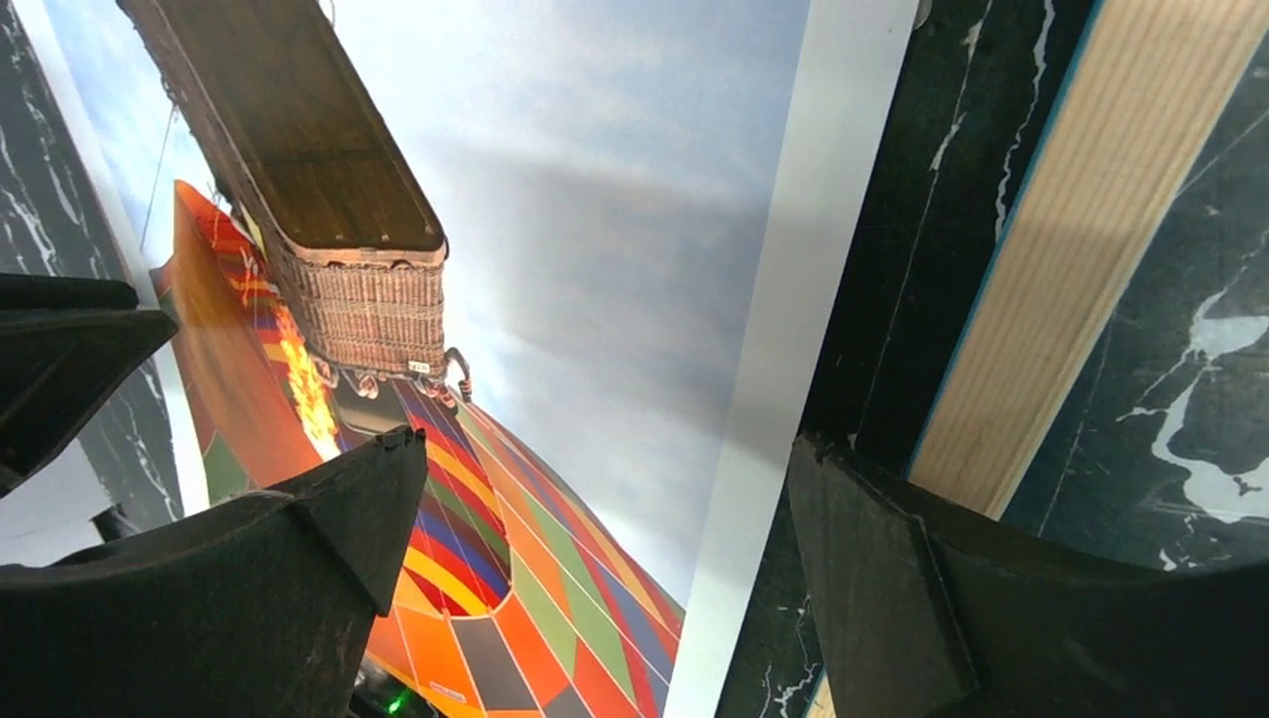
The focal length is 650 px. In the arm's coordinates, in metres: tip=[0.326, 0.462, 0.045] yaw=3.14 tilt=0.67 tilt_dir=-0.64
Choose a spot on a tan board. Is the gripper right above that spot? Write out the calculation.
Tan board: pixel (1169, 48)
Where the gripper would land: (652, 397)
Error right in the picture ~ 0.083 m
Error up in the picture ~ 0.082 m
Picture right, in the arm's axes = (cos(yaw), sin(yaw)) = (cos(3.14), sin(3.14)) = (-1.000, 0.002)
Picture up, in the arm's axes = (-sin(yaw), cos(yaw)) = (-0.002, -1.000)
Move = error right * picture right + error up * picture up = 0.083 * (-1.000, 0.002) + 0.082 * (-0.002, -1.000) = (-0.083, -0.082) m
Target = tip + move = (0.326, 0.462) + (-0.083, -0.082) = (0.243, 0.380) m
Length of the move = sqrt((-0.083)**2 + (-0.082)**2) = 0.117 m
Lined up (within 0.02 m)? 0.117 >= 0.02, so no
